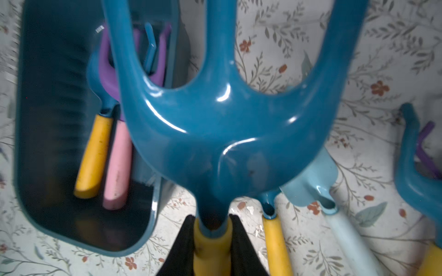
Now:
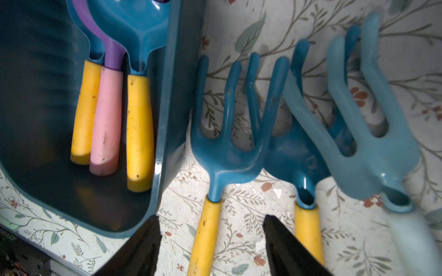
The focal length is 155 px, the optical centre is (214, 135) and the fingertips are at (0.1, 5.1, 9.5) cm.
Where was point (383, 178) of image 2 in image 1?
[318, 190]
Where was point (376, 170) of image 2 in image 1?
[313, 184]
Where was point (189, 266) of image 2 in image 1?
out of view
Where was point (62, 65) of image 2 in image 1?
[75, 118]
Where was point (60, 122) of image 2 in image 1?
[68, 163]
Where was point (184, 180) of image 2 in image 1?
[175, 206]
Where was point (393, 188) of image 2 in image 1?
[325, 197]
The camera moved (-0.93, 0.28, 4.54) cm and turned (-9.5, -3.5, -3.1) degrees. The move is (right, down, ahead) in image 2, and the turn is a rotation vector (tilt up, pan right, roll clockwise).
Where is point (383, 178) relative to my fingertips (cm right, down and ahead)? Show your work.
Same point in image 1: (318, 190)
Lens distortion: small
Corrected for the turn = (318, 190) rotated by (9.5, 3.5, 3.1) degrees = (324, 170)
Shift in x = 324 - 383 = -59 px
Pixels from centre = 324 - 214 = 110 px
Depth = (focal length * move right - pixels from centre * move ahead) / shift = (155 * (-0.93) - 110 * 4.54) / (-59) = (-144.15 - 499.4) / (-59) = -643.55 / (-59) = 10.9 cm
Right of the camera ~ 11.9 cm
Down from the camera ~ 2.8 cm
From the fingertips = (right, down, depth) - fingertips = (11.9, 2.8, 10.9) - (0.1, 5.1, 9.5) = (11.8, -2.3, 1.4) cm
Would closing now pinch that exact spot? no
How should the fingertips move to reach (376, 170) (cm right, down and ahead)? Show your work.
Same point in image 1: (313, 184)
Lens distortion: small
Corrected for the turn = (313, 184) rotated by (9.5, 3.5, 3.1) degrees = (320, 164)
Shift in x = 320 - 376 = -56 px
Pixels from centre = 320 - 214 = 106 px
Depth = (focal length * move right - pixels from centre * move ahead) / shift = (155 * (-0.93) - 106 * 4.54) / (-56) = (-144.15 - 481.24) / (-56) = -625.39 / (-56) = 11.2 cm
Right of the camera = (x - centre x) * depth / focal length = (376 - 214) * 11.2 / 155 = 11.7 cm
Down from the camera = (y - centre y) * depth / focal length = (170 - 135) * 11.2 / 155 = 2.5 cm
From the fingertips = (right, down, depth) - fingertips = (11.7, 2.5, 11.2) - (0.1, 5.1, 9.5) = (11.6, -2.6, 1.7) cm
Would closing now pinch that exact spot? no
